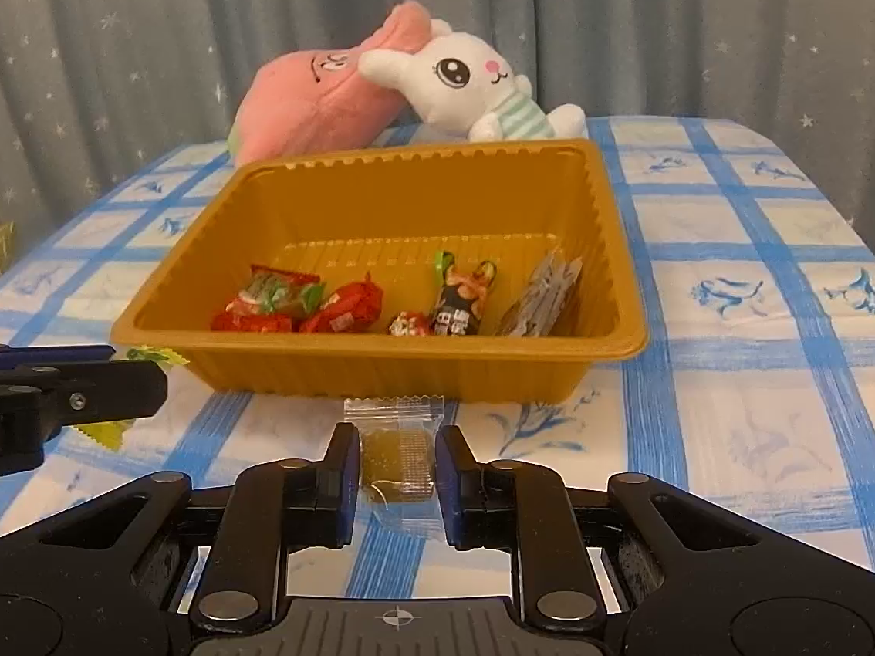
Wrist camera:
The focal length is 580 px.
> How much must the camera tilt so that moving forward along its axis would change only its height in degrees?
52
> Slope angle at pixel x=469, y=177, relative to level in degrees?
79
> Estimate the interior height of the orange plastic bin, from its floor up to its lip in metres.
0.065
